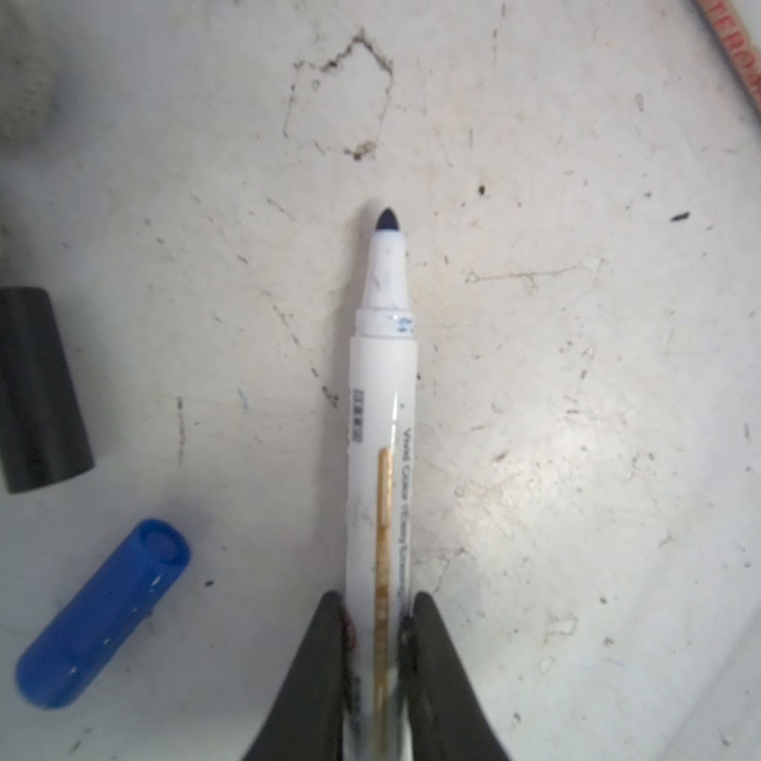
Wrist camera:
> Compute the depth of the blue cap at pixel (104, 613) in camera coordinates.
From the viewpoint of this photo, the blue cap at pixel (104, 613) is 0.081 metres away.
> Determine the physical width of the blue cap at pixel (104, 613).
The width across the blue cap at pixel (104, 613) works out to 0.013 metres.
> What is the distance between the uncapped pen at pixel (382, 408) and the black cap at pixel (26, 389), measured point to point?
distance from the uncapped pen to the black cap at pixel (26, 389) is roughly 0.063 metres
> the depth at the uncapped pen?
Looking through the camera, the uncapped pen is about 0.081 metres away.
